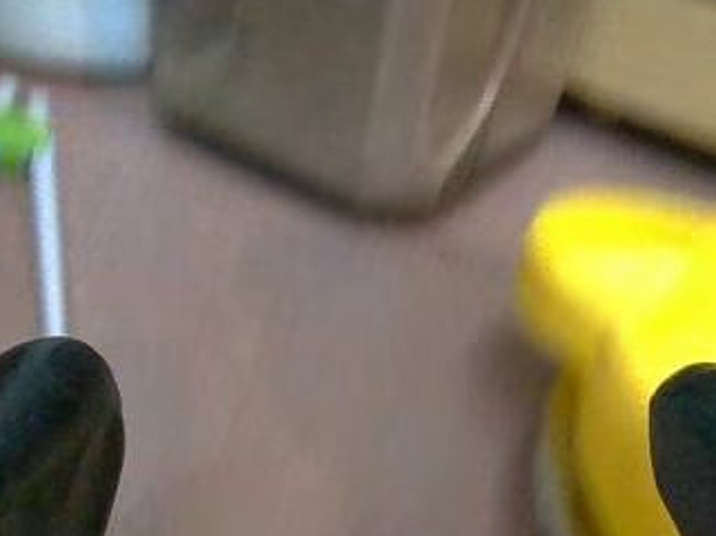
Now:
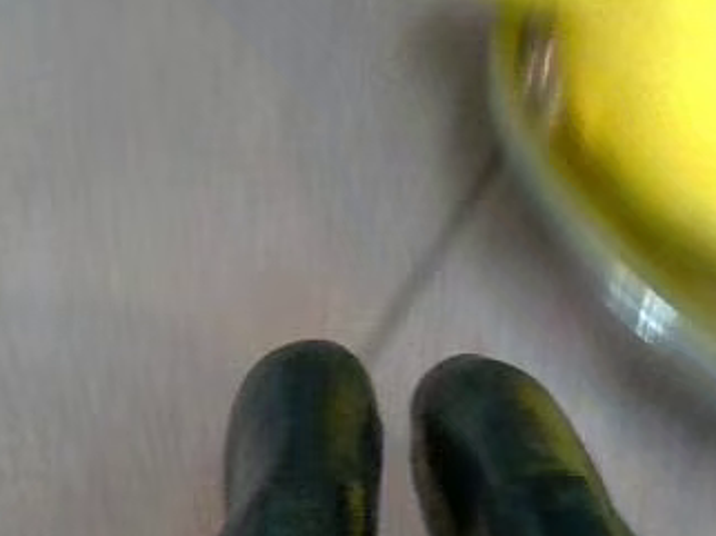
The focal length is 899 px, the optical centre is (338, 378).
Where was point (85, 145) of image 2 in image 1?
[162, 485]
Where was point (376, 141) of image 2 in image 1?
[439, 483]
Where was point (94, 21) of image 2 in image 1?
[184, 353]
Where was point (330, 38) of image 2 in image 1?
[401, 371]
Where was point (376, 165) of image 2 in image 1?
[437, 510]
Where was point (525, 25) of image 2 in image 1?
[583, 393]
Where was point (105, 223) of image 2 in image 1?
out of view
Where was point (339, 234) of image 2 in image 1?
out of view
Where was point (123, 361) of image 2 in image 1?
out of view
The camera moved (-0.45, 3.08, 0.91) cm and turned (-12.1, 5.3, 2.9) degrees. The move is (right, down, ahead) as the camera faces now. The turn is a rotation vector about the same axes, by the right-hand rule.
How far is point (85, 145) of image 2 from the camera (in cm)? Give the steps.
Match in image 1: (162, 485)
Lens distortion: small
Without the rotation = (162, 485) rotated by (12.1, -5.3, -2.9) degrees = (75, 306)
Parallax in y = 306 − 145 = 161 px
Pixels from centre = 306 − 378 = -72 px
Depth = (focal length × move down − pixels from centre × move ahead) / parallax = (899 × 3.08 − (-72) × 0.91) / 161 = (2768.92 − (-65.52)) / 161 = 2834.44 / 161 = 17.6 cm
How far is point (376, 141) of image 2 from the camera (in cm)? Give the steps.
Match in image 1: (439, 483)
Lens distortion: small
Without the rotation = (439, 483) rotated by (12.1, -5.3, -2.9) degrees = (355, 289)
Parallax in y = 289 − 141 = 148 px
Pixels from centre = 289 − 378 = -89 px
Depth = (focal length × move down − pixels from centre × move ahead) / parallax = (899 × 3.08 − (-89) × 0.91) / 148 = (2768.92 − (-80.99)) / 148 = 2849.91 / 148 = 19.3 cm
